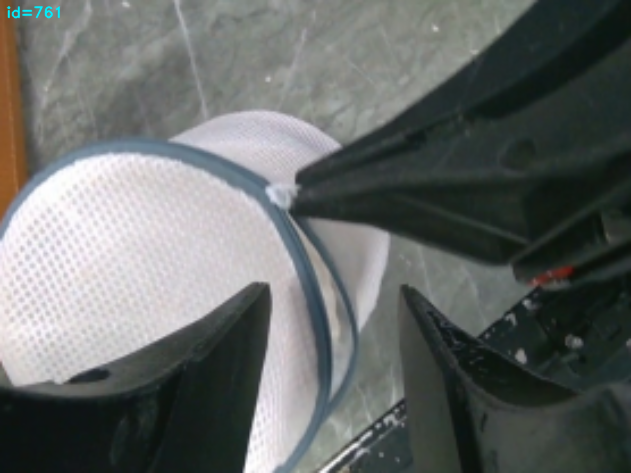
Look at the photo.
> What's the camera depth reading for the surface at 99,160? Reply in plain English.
That's 7.0 inches.
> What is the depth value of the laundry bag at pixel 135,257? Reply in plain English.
7.4 inches.
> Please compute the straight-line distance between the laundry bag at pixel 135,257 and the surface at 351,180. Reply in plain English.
That's roughly 3.8 inches.
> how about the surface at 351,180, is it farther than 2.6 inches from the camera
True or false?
true
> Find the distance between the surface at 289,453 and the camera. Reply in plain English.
Its depth is about 7.0 inches.
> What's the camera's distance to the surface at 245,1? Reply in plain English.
Depth: 13.3 inches.
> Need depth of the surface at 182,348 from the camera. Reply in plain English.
3.6 inches from the camera.
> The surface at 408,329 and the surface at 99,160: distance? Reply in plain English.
It's about 5.2 inches.
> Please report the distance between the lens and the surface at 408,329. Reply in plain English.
4.7 inches, roughly.
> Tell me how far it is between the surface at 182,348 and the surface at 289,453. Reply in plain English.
Straight line: 4.2 inches.
